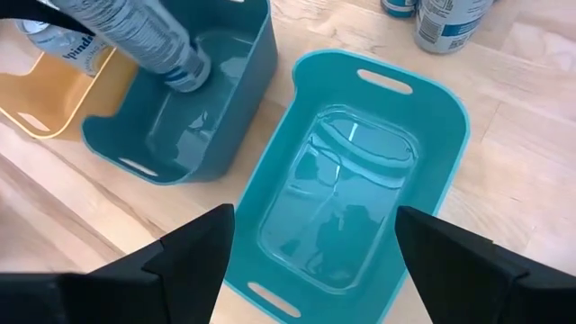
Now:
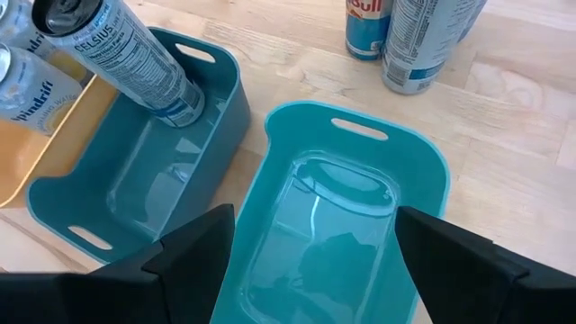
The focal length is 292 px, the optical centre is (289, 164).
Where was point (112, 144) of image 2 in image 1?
[149, 88]
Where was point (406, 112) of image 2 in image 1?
[435, 72]
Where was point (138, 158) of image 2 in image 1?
[171, 105]
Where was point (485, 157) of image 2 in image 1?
[512, 121]
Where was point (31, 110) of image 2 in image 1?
[79, 48]
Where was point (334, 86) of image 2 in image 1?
[364, 43]
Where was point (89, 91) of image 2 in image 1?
hidden
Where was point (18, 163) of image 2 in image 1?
[66, 102]
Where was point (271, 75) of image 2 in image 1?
[302, 29]
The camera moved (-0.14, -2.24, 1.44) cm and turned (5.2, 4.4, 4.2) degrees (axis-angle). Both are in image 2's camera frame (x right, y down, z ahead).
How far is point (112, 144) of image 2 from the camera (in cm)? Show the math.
Same point in image 1: (149, 88)
Lens distortion: small
Without the rotation = (149, 88) rotated by (-5.2, -4.4, -4.2) degrees = (119, 125)
Parallax in y = 125 − 144 = -19 px
Pixels from centre = 125 − 164 = -39 px
Depth = (focal length × move down − pixels from centre × move ahead) / parallax = (292 × (-2.24) − (-39) × 1.44) / (-19) = (-654.08 − (-56.16)) / (-19) = -597.92 / (-19) = 31.5 cm
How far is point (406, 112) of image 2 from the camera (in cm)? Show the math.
Same point in image 1: (435, 72)
Lens distortion: small
Without the rotation = (435, 72) rotated by (-5.2, -4.4, -4.2) degrees = (399, 94)
Parallax in y = 94 − 112 = -18 px
Pixels from centre = 94 − 164 = -70 px
Depth = (focal length × move down − pixels from centre × move ahead) / parallax = (292 × (-2.24) − (-70) × 1.44) / (-18) = (-654.08 − (-100.8)) / (-18) = -553.28 / (-18) = 30.7 cm
